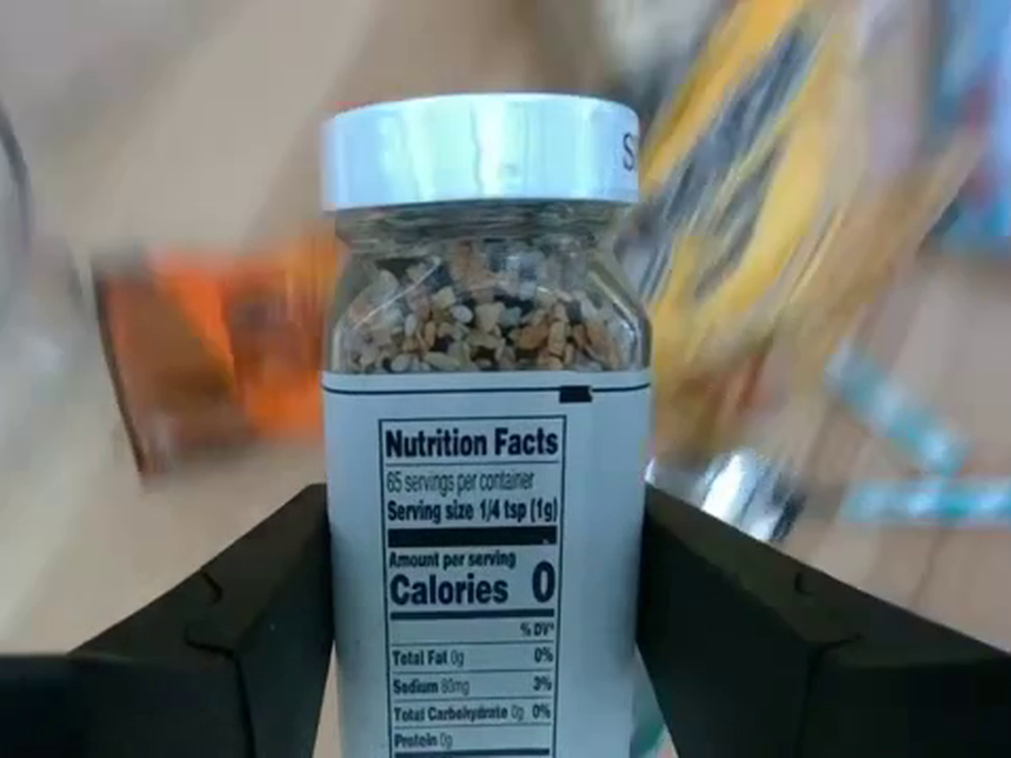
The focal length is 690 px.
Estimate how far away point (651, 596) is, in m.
0.090
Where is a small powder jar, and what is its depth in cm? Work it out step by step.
Pixel: (489, 350)
Opposite edges: (325, 426), (647, 426)
Apparent size = 647 − 325 = 322 px
Real size ≈ 4.0 cm
Depth = focal length × real size / apparent size = 690 × 4.0 / 322 = 8.6 cm
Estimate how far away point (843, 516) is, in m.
0.274
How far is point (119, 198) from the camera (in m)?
0.227
